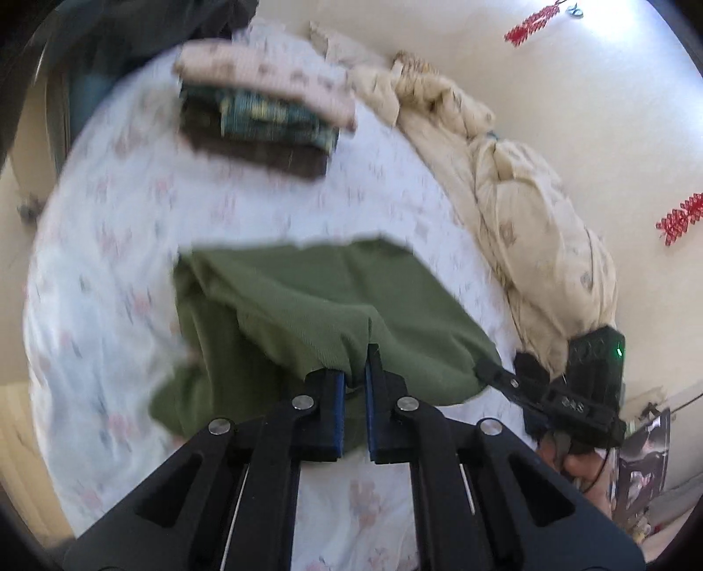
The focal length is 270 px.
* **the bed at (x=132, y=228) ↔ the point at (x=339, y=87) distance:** 410 mm
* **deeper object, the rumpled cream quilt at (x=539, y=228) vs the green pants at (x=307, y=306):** The rumpled cream quilt
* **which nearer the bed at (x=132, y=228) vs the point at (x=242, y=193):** The bed at (x=132, y=228)
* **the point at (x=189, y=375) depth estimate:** 194 mm
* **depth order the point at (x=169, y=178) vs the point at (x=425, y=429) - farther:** The point at (x=169, y=178)
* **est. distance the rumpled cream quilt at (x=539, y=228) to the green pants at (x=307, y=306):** 673 mm
